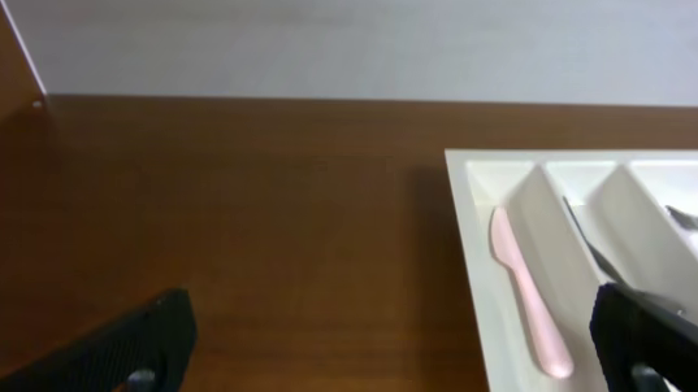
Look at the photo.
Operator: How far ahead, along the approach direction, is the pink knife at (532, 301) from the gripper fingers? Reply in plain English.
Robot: About 0.178 metres, forward only.
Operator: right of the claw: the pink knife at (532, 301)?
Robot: yes
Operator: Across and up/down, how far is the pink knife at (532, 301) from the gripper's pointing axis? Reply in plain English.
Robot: It's 0.107 metres to the right and 0.175 metres down.
